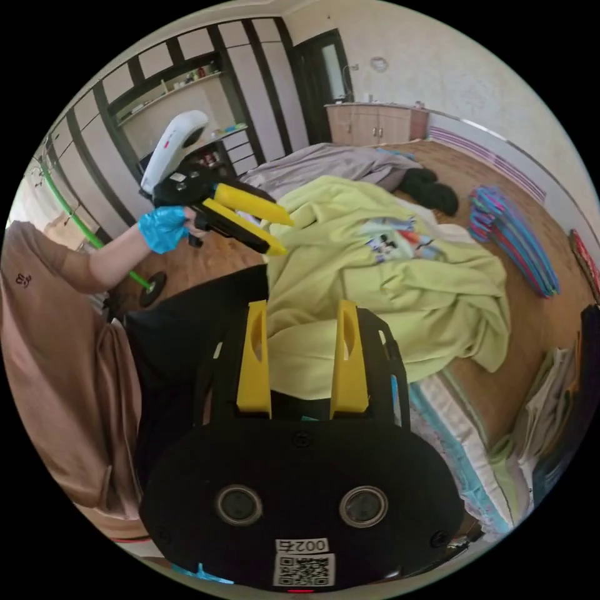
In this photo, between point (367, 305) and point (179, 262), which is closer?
point (367, 305)

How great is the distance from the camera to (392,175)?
1.774 ft

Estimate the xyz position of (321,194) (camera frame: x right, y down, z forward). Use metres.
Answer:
(0.058, -0.317, 0.457)

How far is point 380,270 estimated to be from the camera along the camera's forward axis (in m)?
0.338

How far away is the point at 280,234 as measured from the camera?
0.416 meters

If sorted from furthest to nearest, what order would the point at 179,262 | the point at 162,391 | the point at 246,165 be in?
the point at 246,165 > the point at 179,262 > the point at 162,391

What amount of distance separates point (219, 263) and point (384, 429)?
1.884 m

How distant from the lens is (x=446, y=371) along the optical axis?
0.255m

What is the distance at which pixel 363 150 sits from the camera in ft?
2.616

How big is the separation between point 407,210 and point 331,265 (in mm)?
309

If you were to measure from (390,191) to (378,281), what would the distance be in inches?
19.74

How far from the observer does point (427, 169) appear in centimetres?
55.8

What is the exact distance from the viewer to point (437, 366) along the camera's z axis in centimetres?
24.6

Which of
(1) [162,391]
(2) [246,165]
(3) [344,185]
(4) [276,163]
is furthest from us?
(2) [246,165]

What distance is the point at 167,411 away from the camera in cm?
23.6

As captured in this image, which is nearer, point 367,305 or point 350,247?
point 367,305

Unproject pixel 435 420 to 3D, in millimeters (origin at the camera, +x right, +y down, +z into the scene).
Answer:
(269, 237, 241)

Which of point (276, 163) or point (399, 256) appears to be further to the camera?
point (276, 163)

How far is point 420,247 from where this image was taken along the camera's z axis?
1.152ft

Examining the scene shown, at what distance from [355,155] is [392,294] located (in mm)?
936

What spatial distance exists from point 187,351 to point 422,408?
1.626 feet

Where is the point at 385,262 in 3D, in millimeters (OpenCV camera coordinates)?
(182, -87, 347)

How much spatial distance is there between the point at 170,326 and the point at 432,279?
1.868ft
